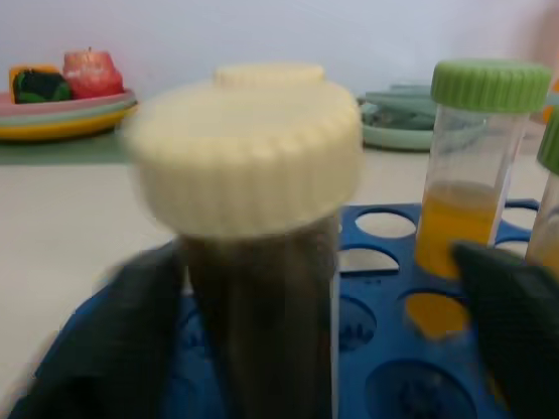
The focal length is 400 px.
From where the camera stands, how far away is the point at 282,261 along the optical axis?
6.5cm

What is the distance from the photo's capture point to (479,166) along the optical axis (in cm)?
12.8

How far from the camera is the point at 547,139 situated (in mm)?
81

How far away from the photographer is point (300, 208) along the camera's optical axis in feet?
0.20

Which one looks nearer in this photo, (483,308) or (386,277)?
(483,308)

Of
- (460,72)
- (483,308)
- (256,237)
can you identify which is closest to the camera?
(256,237)

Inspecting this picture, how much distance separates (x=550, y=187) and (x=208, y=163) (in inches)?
2.94

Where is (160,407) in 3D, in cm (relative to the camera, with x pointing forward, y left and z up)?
(7.8, 2.4, -3.9)

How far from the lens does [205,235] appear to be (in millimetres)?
61

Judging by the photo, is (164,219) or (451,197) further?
(451,197)

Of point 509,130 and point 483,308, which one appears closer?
point 483,308

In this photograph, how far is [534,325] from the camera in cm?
6.8

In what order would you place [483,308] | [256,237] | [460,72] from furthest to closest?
[460,72]
[483,308]
[256,237]

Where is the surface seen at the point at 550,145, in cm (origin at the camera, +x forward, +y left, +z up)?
(8.0, -5.5, 1.3)

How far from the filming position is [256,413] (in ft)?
0.26

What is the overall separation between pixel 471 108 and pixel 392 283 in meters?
0.07

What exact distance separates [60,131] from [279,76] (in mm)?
427

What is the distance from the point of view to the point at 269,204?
0.192 ft

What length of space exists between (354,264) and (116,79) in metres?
0.48

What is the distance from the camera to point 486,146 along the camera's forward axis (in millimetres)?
124

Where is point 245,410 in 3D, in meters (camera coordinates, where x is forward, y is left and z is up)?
(0.079, 0.007, -0.041)

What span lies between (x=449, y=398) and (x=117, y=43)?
58.5 cm

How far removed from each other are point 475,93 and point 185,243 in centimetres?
9.6
